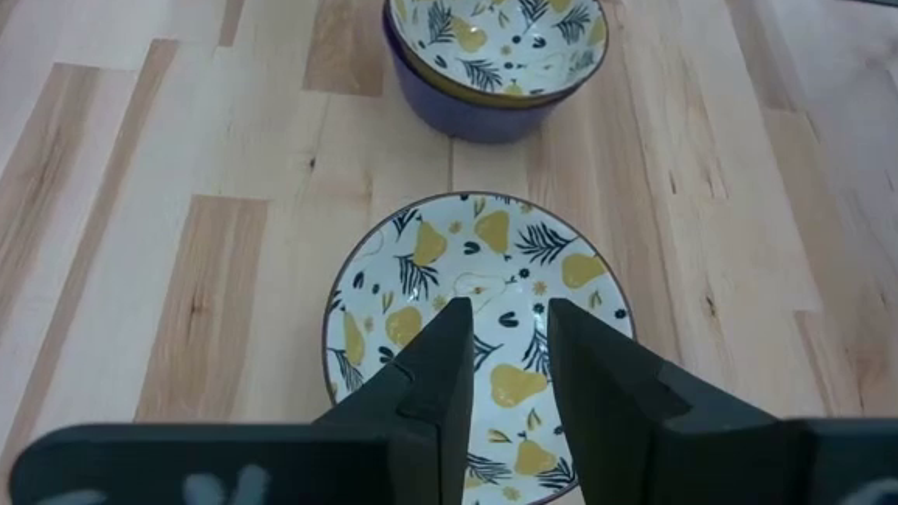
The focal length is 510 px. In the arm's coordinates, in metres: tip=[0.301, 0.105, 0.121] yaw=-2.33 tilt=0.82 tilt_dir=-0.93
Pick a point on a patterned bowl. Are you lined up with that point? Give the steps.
Patterned bowl: at (476, 246)
Where the gripper would land if it went straight down: (430, 395)
Gap right in the picture: about 0.015 m
Gap up in the picture: about 0.063 m
Picture right, in the arm's axes = (cos(yaw), sin(yaw)) = (cos(-2.33), sin(-2.33)) = (-0.688, -0.725)
Picture up, in the arm's axes = (-sin(yaw), cos(yaw)) = (0.725, -0.688)
Move = gap right * picture right + gap up * picture up = 0.015 * (-0.688, -0.725) + 0.063 * (0.725, -0.688) = (0.035, -0.054) m
Goal = tip + move = (0.301, 0.105) + (0.035, -0.054) = (0.336, 0.051) m
Distance to move = sqrt(0.035^2 + (-0.054)^2) = 0.064 m
Lined up (within 0.02 m)? 0.064 >= 0.02, so no
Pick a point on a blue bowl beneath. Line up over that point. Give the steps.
Blue bowl beneath: at (485, 125)
Where the gripper would land if it went straight down: (430, 395)
Gap right in the picture: about 0.023 m
Gap up in the picture: about 0.139 m
Picture right, in the arm's axes = (cos(yaw), sin(yaw)) = (cos(-2.33), sin(-2.33)) = (-0.688, -0.725)
Picture up, in the arm's axes = (-sin(yaw), cos(yaw)) = (0.725, -0.688)
Move = gap right * picture right + gap up * picture up = 0.023 * (-0.688, -0.725) + 0.139 * (0.725, -0.688) = (0.085, -0.112) m
Goal = tip + move = (0.301, 0.105) + (0.085, -0.112) = (0.386, -0.007) m
Distance to move = sqrt(0.085^2 + (-0.112)^2) = 0.141 m
Already lined up (within 0.02 m)? 0.141 >= 0.02, so no
